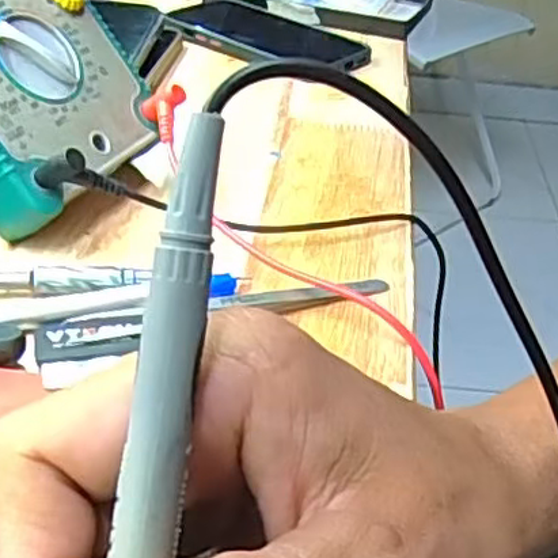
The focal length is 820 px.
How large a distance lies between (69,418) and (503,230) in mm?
1882

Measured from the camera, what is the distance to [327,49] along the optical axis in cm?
58.0

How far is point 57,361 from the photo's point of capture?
0.293m

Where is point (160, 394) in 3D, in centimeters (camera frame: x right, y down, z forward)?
(-1.9, 1.9, 13.5)

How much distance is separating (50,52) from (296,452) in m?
0.275

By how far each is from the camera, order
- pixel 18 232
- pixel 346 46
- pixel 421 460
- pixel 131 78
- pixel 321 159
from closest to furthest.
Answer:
pixel 421 460, pixel 18 232, pixel 131 78, pixel 321 159, pixel 346 46

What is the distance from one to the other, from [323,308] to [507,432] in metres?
0.137

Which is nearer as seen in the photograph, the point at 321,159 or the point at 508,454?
the point at 508,454

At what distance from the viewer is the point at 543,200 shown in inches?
77.56

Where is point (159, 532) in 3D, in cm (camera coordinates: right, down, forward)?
(-1.9, 4.1, 13.5)

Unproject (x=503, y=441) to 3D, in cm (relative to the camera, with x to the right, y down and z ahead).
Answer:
(5.4, 3.9, 19.6)

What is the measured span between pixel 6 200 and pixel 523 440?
0.772 ft

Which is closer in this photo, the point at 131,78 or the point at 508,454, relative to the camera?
the point at 508,454

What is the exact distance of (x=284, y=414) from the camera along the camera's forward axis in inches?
5.76

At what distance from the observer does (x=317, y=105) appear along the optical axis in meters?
0.521

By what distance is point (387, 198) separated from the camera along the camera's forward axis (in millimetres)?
414

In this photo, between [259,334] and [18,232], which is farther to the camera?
[18,232]

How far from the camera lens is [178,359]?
0.136 meters

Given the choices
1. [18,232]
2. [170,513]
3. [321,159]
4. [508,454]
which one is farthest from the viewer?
[321,159]

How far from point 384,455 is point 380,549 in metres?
0.020

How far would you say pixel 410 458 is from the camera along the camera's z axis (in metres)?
0.155

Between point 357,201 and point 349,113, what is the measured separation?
0.429 feet

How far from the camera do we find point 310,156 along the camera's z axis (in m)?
0.449
